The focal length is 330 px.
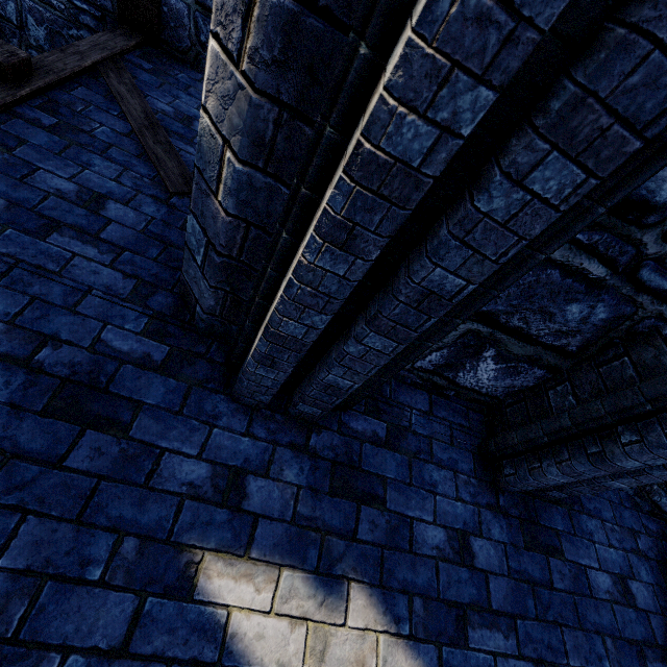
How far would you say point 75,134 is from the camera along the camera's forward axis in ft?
8.34

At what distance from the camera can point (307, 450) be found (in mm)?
2010

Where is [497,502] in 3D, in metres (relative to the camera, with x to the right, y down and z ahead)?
(1.18, 1.22, 2.40)

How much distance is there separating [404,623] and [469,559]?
1.96ft

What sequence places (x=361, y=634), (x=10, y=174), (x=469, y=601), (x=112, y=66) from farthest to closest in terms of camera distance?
(x=112, y=66) → (x=10, y=174) → (x=469, y=601) → (x=361, y=634)

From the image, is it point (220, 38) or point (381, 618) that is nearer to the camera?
point (220, 38)

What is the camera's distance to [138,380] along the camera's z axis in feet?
5.95

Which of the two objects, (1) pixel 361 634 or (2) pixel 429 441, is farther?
(2) pixel 429 441

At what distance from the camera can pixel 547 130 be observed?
734 millimetres

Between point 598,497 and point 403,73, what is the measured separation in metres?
3.65

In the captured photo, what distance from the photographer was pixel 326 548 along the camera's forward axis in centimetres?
177

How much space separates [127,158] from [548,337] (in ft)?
10.9

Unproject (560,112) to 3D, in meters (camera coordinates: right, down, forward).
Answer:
(0.48, -0.47, 0.71)

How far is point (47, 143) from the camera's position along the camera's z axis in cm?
239

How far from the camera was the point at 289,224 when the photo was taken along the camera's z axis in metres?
1.17

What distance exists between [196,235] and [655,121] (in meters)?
1.69

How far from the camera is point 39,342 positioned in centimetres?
171

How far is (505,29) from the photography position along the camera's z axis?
59cm

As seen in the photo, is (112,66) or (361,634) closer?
(361,634)

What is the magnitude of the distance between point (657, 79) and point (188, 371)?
2.10 meters

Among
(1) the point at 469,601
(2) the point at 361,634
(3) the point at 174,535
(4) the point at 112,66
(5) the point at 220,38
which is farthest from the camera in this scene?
(4) the point at 112,66

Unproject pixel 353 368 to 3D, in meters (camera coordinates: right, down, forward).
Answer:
(0.09, 0.16, 1.56)

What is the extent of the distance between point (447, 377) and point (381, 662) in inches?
67.0
